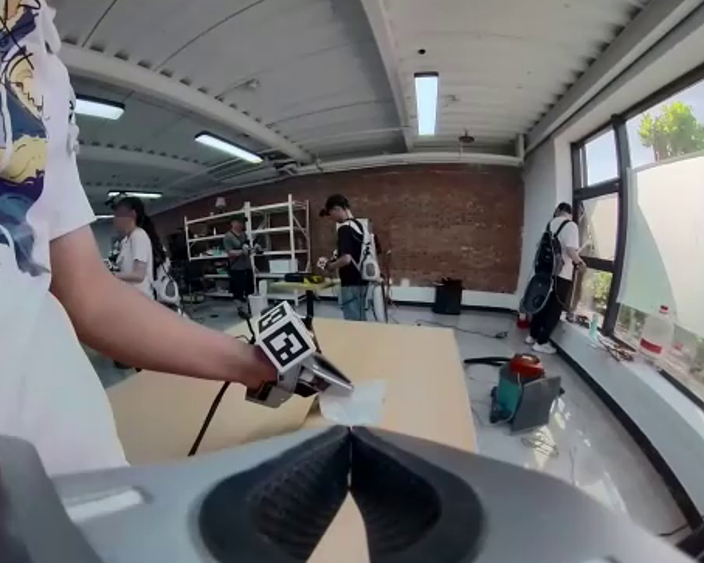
| closer: the spot at x=188, y=368 or the spot at x=200, y=228 | The spot at x=188, y=368. |
| the spot at x=196, y=203 or the spot at x=419, y=211 in front | The spot at x=419, y=211. |
| depth reading for the spot at x=478, y=365 | 2.05 m. |
| 3D distance between the spot at x=188, y=368 and the spot at x=462, y=345 | 2.82 m. |
